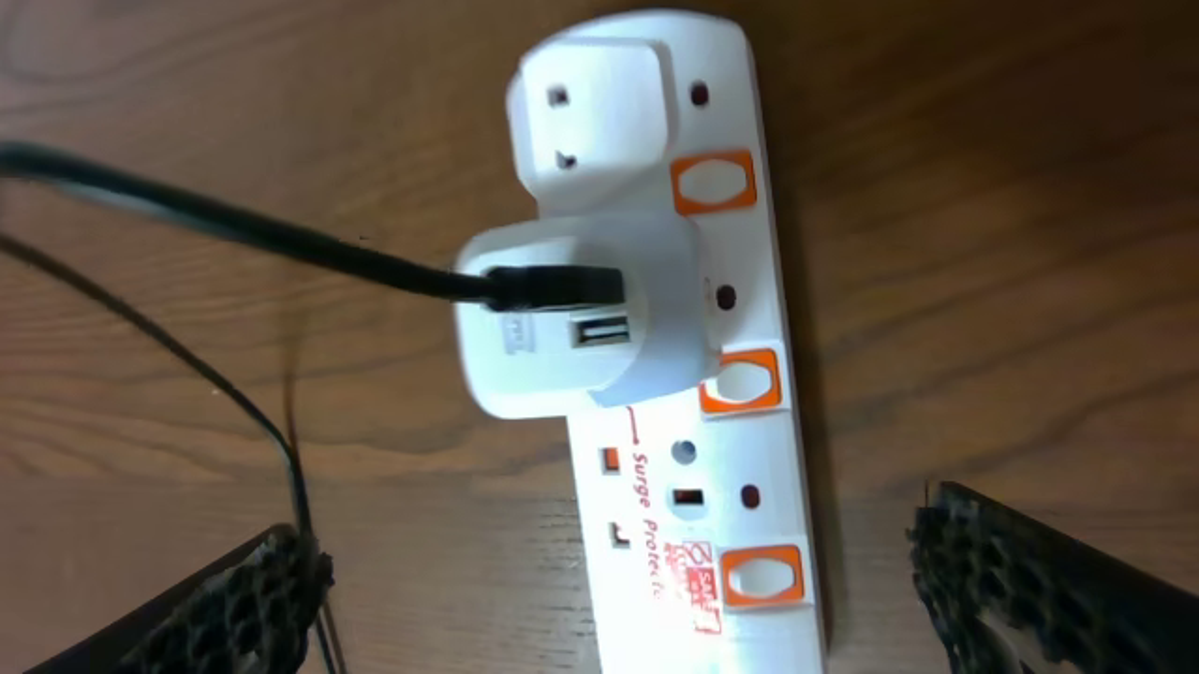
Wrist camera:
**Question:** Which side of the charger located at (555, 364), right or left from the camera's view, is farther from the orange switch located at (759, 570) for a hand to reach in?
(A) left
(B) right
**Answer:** A

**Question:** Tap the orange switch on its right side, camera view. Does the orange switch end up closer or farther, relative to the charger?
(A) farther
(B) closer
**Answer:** B

